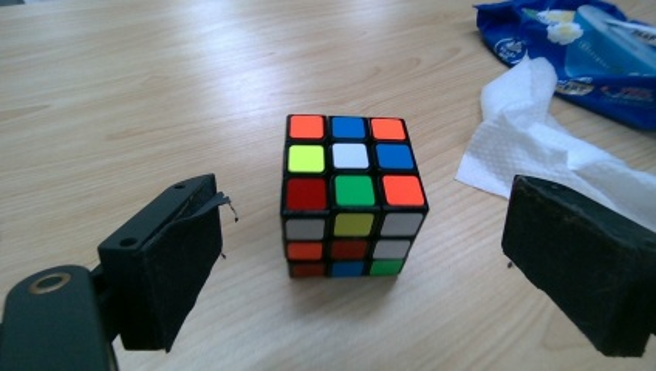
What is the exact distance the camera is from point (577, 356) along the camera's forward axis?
0.488 feet

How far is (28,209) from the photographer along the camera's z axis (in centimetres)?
18.4

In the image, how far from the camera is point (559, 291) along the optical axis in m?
0.074

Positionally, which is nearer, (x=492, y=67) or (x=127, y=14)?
(x=492, y=67)

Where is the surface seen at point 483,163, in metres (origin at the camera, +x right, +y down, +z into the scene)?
(0.104, -0.015, 0.223)

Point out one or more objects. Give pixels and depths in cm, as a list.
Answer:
- cube (351, 194): 12.7 cm

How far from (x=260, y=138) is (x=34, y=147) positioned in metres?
0.143

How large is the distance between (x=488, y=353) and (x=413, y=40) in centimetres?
28.0

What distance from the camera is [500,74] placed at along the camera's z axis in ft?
0.964

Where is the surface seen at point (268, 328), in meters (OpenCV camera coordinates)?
(-0.027, 0.064, 0.150)

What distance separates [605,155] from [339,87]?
0.185 meters

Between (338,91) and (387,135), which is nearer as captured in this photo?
(387,135)

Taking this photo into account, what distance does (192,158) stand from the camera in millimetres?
214

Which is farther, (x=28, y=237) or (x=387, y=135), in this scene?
(x=28, y=237)

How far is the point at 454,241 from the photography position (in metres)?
0.184

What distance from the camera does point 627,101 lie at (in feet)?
0.811

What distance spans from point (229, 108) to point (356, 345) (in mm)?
182

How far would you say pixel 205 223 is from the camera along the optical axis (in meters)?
0.085
